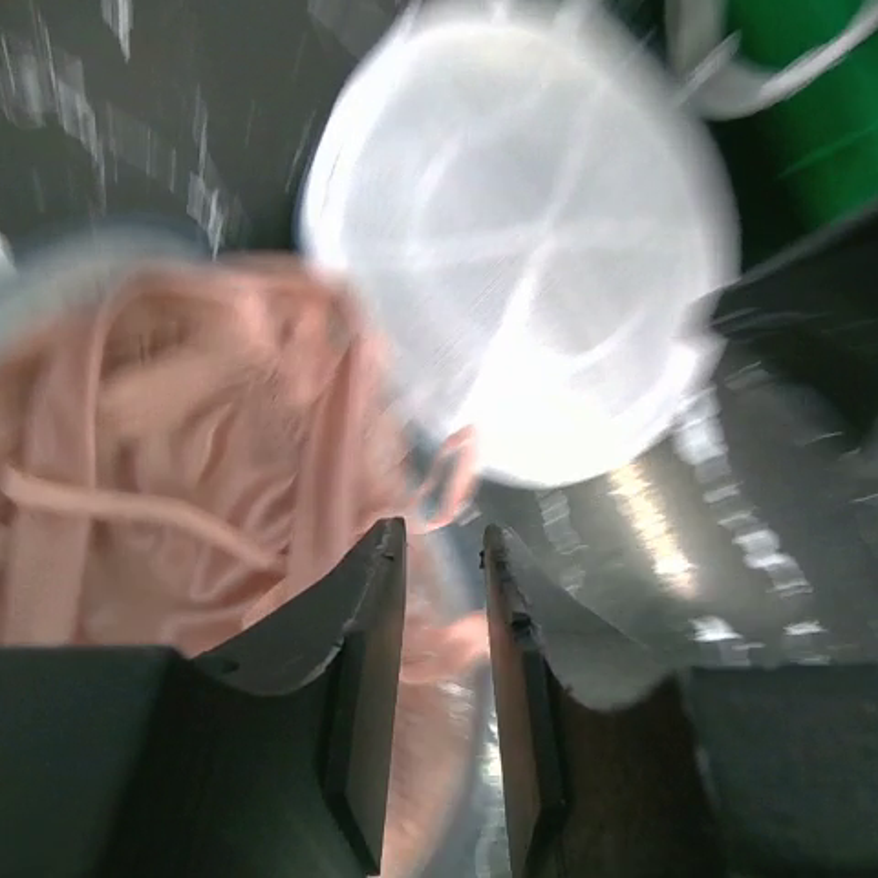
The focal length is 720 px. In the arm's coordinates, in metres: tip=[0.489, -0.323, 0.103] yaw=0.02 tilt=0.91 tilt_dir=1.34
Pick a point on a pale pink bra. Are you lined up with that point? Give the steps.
Pale pink bra: pixel (171, 456)
Where the gripper would land if lowered straight down: (389, 515)
Error right in the picture ≈ -0.058 m
Error up in the picture ≈ 0.016 m
Picture right, in the arm's axes = (cos(yaw), sin(yaw)) = (cos(0.02), sin(0.02)) = (1.000, 0.020)
Picture up, in the arm's axes = (-sin(yaw), cos(yaw)) = (-0.020, 1.000)
Move = error right × picture right + error up × picture up = -0.058 × (1.000, 0.020) + 0.016 × (-0.020, 1.000) = (-0.058, 0.015) m
Target = tip + move = (0.489, -0.323) + (-0.058, 0.015) = (0.431, -0.308) m
Distance to move = √((-0.058)² + 0.015²) = 0.060 m
Lined up (within 0.02 m)? 0.060 ≥ 0.02, so no
